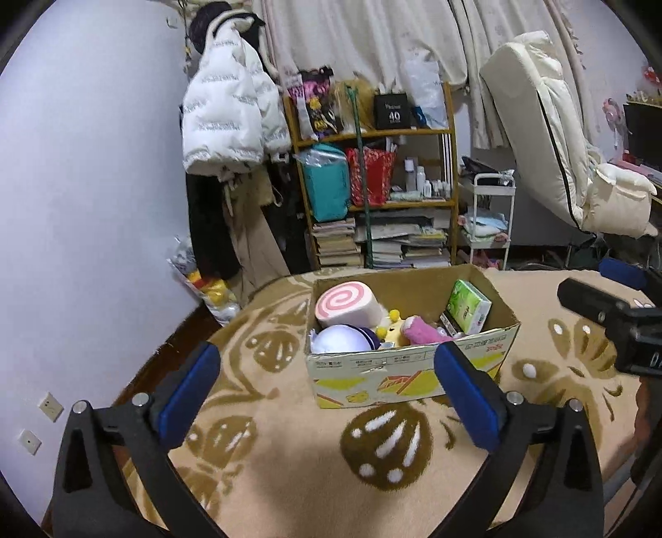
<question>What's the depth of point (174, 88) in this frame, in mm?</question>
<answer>The depth of point (174, 88) is 904 mm.</answer>
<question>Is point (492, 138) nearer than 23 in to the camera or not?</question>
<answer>no</answer>
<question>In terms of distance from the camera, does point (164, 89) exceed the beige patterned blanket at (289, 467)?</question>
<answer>yes</answer>
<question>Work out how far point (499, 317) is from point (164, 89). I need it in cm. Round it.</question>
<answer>A straight line from point (499, 317) to point (164, 89) would be 153 cm long.</answer>
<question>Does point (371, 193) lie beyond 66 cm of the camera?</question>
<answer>yes</answer>
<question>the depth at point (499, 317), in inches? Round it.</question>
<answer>Along the camera's viewing axis, point (499, 317) is 11 in out.</answer>
